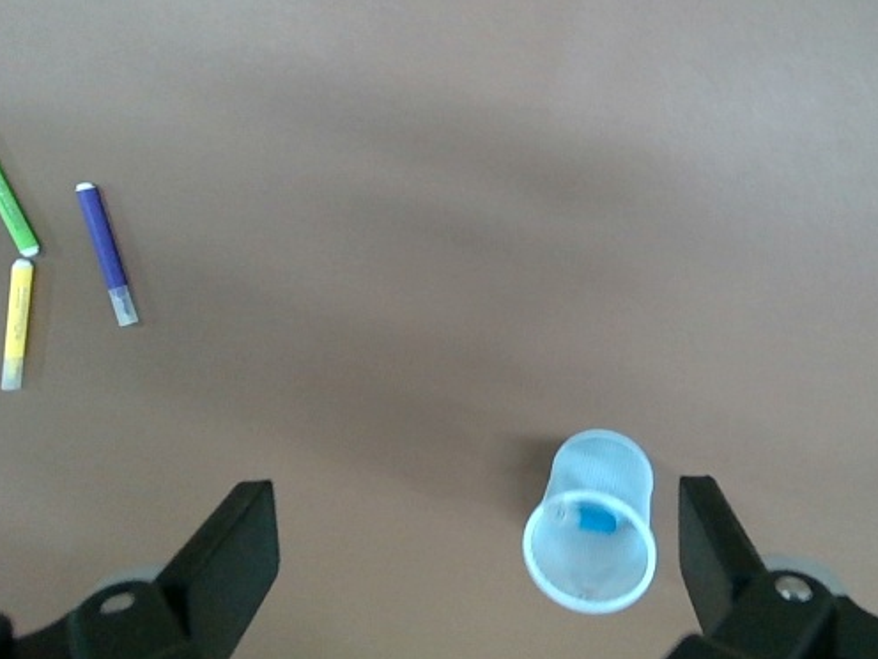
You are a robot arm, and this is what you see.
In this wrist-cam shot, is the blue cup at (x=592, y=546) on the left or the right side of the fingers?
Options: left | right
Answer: right
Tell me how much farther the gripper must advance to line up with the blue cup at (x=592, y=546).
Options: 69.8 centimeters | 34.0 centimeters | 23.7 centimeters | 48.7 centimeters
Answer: 34.0 centimeters
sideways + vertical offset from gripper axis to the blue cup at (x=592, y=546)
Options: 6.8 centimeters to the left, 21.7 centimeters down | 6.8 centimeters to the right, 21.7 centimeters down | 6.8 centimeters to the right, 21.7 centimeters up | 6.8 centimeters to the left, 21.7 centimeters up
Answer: 6.8 centimeters to the right, 21.7 centimeters down
